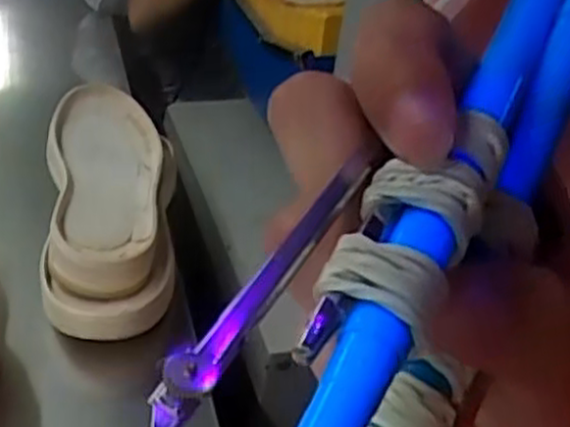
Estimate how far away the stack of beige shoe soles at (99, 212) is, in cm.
58.4
